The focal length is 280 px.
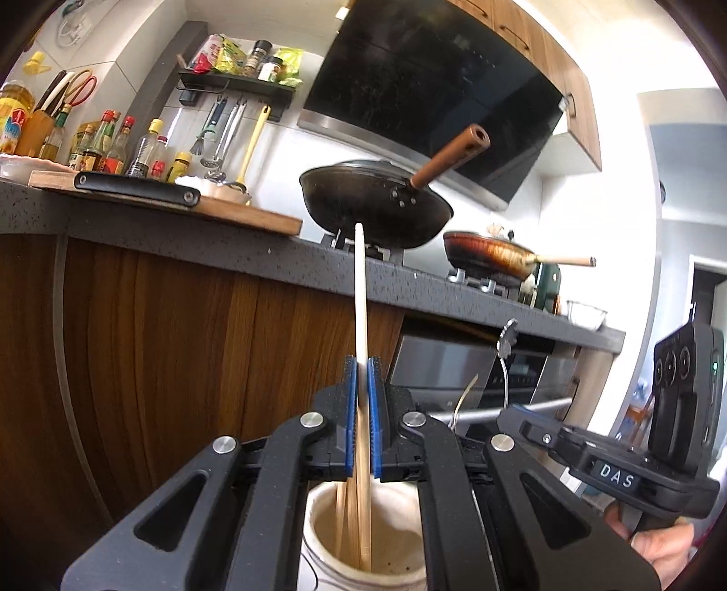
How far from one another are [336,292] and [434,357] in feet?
0.59

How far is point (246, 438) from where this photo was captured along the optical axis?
0.32 metres

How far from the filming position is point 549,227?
3.792 feet

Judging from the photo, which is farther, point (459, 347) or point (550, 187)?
point (550, 187)

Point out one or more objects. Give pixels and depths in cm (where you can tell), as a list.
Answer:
- black wok (377, 209): 50.4 cm
- cream ceramic cup (318, 546)
- long pale wooden chopstick (360, 291)
- brown pan (486, 255): 70.6 cm

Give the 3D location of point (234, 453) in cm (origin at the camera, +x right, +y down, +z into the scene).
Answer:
(-3.4, 4.3, 6.2)

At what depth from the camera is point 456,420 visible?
0.38 m

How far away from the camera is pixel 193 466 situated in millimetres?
54

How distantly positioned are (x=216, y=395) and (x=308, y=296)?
171 millimetres

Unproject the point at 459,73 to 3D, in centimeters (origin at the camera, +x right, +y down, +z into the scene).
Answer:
(33.2, -75.1, 66.6)

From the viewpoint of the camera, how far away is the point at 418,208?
0.51 meters

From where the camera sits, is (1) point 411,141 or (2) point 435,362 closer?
(2) point 435,362

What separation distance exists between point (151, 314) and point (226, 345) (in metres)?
0.10

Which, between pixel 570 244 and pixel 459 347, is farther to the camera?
pixel 570 244

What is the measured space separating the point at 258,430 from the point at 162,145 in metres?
0.80

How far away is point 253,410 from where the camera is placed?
1.041 feet

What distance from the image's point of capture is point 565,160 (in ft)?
3.08

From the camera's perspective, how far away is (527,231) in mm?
1190
